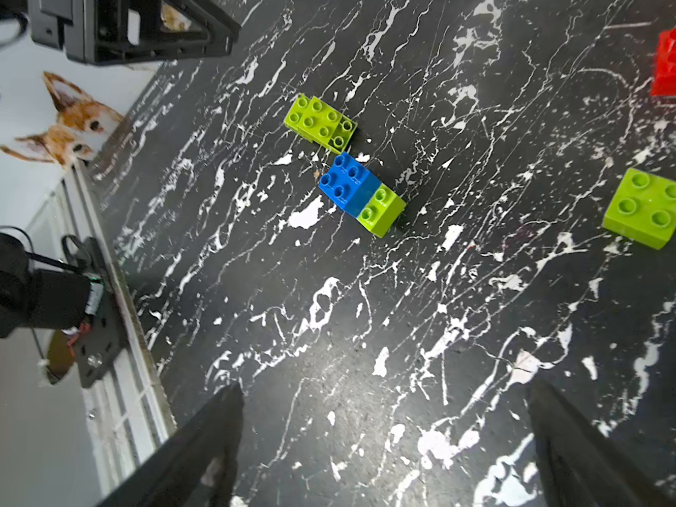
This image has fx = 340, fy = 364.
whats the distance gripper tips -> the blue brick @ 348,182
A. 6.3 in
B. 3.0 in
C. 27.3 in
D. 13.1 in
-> A. 6.3 in
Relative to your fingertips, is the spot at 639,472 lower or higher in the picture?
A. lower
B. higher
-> A. lower
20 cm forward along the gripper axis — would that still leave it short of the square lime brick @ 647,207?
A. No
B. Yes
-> A. No
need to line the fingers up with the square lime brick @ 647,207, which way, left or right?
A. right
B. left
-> A. right
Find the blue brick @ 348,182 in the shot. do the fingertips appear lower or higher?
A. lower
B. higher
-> A. lower
